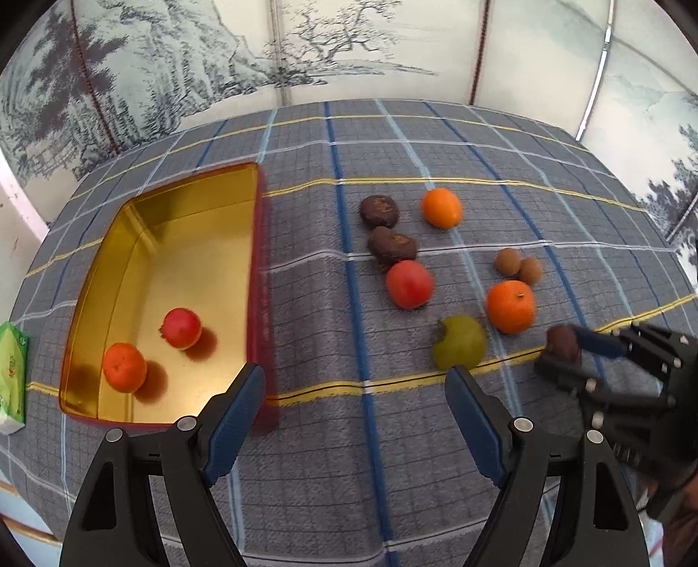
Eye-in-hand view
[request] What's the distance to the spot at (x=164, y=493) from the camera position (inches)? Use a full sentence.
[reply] The estimated depth of the spot at (x=164, y=493) from the camera is 4.7 inches.
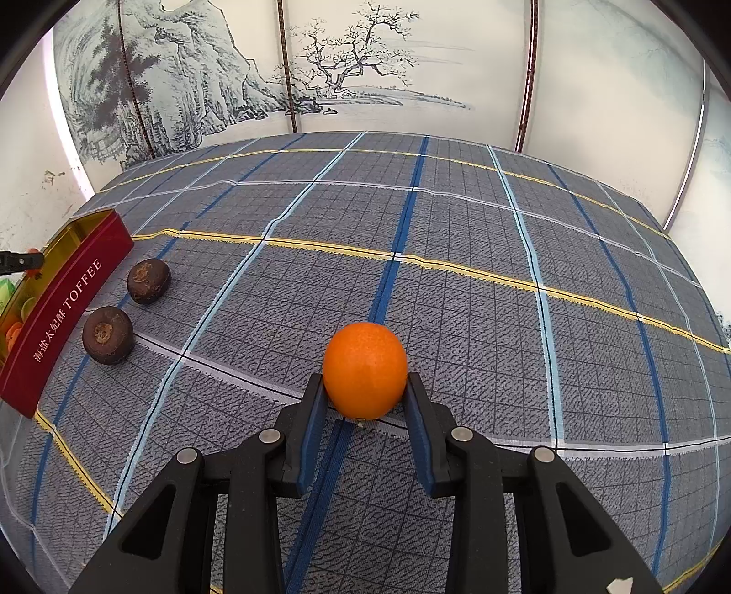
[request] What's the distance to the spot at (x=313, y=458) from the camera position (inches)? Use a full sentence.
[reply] The estimated depth of the spot at (x=313, y=458) from the camera is 3.1 inches.
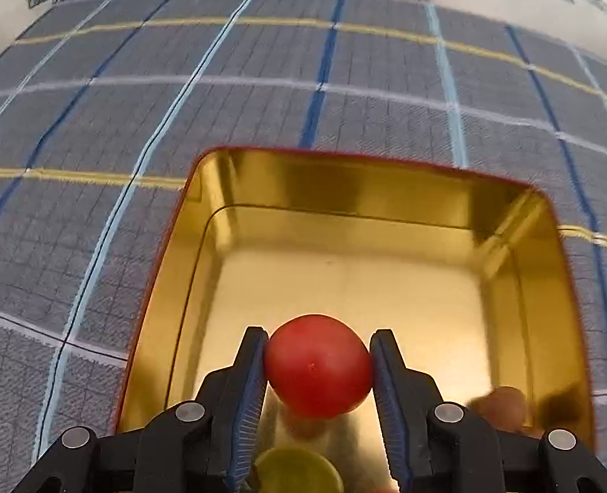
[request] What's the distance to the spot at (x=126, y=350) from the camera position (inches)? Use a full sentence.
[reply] The estimated depth of the spot at (x=126, y=350) from the camera is 6.8 inches.
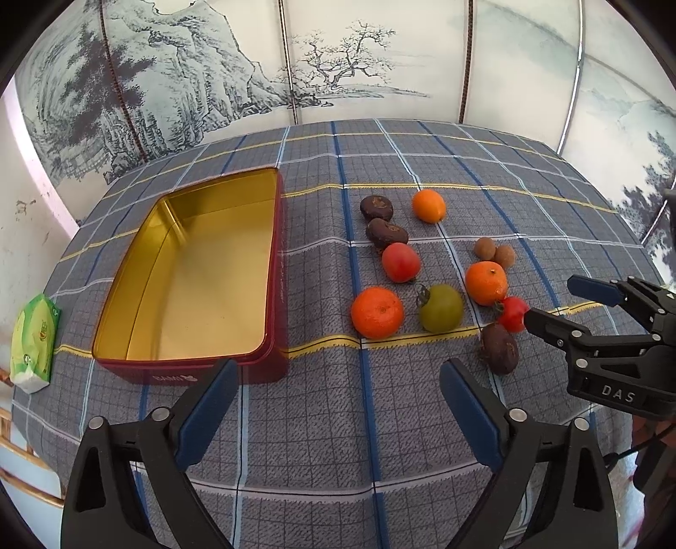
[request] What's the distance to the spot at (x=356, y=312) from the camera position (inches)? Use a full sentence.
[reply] The estimated depth of the spot at (x=356, y=312) from the camera is 7.3 inches.
